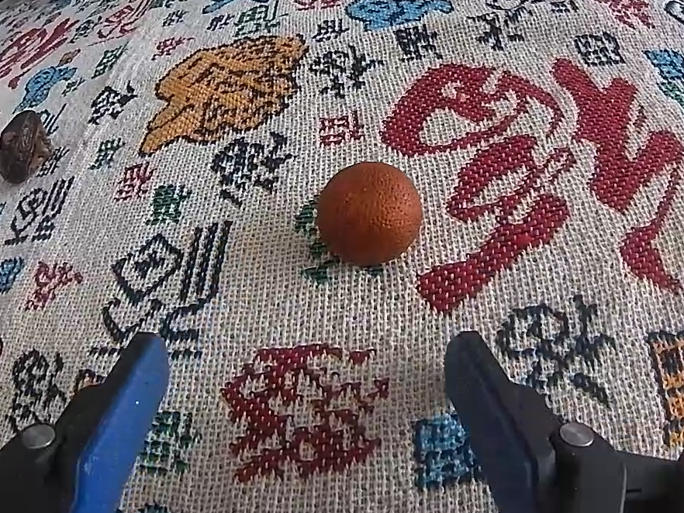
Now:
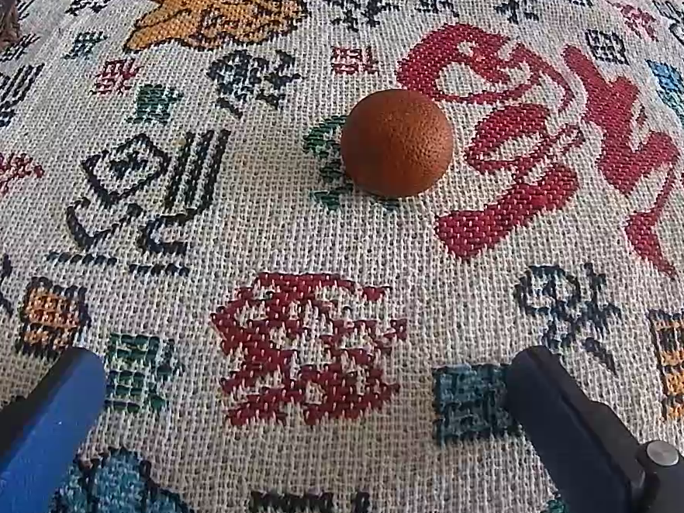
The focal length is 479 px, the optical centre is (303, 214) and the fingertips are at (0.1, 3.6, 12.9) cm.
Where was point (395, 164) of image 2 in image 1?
[363, 238]
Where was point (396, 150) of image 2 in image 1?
[361, 225]
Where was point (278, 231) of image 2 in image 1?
[273, 310]
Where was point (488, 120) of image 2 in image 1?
[472, 164]
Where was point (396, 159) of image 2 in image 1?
[363, 233]
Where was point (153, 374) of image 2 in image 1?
[177, 443]
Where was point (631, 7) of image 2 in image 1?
out of view
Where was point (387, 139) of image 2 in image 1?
[352, 215]
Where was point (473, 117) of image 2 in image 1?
[456, 164]
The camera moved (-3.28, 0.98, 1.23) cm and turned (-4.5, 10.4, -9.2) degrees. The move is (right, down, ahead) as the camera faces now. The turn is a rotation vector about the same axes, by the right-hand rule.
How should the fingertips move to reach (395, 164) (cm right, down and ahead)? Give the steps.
Same point in image 1: (363, 238)
Lens distortion: small
Without the rotation = (363, 238) rotated by (4.5, -10.4, 9.2) degrees = (274, 203)
Shift in x = 274 − 395 = -121 px
Pixels from centre = 274 − 303 = -29 px
Depth = (focal length × move right − pixels from centre × move ahead) ÷ shift = (479 × (-3.28) − (-29) × 1.23) ÷ (-121) = (-1571.12 − (-35.67)) ÷ (-121) = -1535.45 ÷ (-121) = 12.7 cm
Right of the camera = (x − centre x) × depth ÷ focal length = (395 − 303) × 12.7 ÷ 479 = 2.4 cm
Down from the camera = (y − centre y) × depth ÷ focal length = (164 − 214) × 12.7 ÷ 479 = -1.3 cm
From the fingertips = (right, down, depth) − fingertips = (2.4, -1.3, 12.7) − (0.1, 3.6, 12.9) = (2.3, -4.9, -0.2) cm
Between the fingers? no
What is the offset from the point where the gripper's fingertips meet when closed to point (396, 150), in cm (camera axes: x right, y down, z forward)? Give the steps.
Same point in image 1: (361, 225)
Lens distortion: small
Without the rotation = (361, 225) rotated by (4.5, -10.4, 9.2) degrees = (275, 190)
Shift in x = 275 − 396 = -121 px
Pixels from centre = 275 − 303 = -28 px
Depth = (focal length × move right − pixels from centre × move ahead) ÷ shift = (479 × (-3.28) − (-28) × 1.23) ÷ (-121) = (-1571.12 − (-34.44)) ÷ (-121) = -1536.68 ÷ (-121) = 12.7 cm
Right of the camera = (x − centre x) × depth ÷ focal length = (396 − 303) × 12.7 ÷ 479 = 2.5 cm
Down from the camera = (y − centre y) × depth ÷ focal length = (150 − 214) × 12.7 ÷ 479 = -1.7 cm
From the fingertips = (right, down, depth) − fingertips = (2.5, -1.7, 12.7) − (0.1, 3.6, 12.9) = (2.4, -5.3, -0.2) cm
Between the fingers? no
